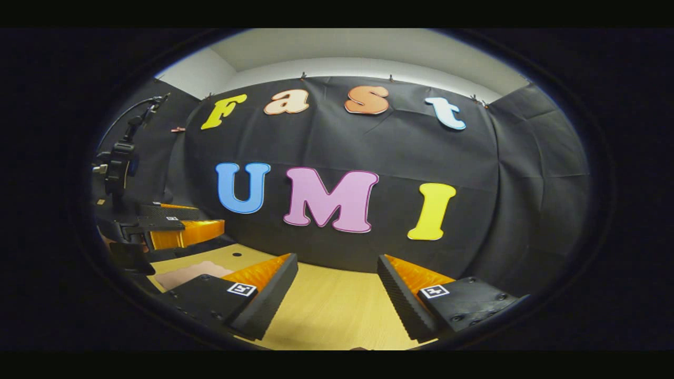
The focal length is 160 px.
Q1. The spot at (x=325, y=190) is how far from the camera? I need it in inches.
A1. Estimated at 25.4 in.

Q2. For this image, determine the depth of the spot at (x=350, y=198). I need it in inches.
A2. Depth: 25.0 in.

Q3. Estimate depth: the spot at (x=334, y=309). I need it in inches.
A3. It's roughly 17.9 in from the lens.

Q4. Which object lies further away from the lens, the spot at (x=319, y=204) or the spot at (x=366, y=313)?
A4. The spot at (x=319, y=204).

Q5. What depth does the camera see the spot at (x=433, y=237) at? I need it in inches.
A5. Roughly 23.9 in from the viewpoint.

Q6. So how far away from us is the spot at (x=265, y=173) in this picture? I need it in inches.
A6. Maybe 26.5 in.

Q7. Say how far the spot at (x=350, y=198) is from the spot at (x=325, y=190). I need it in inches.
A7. About 4.2 in.

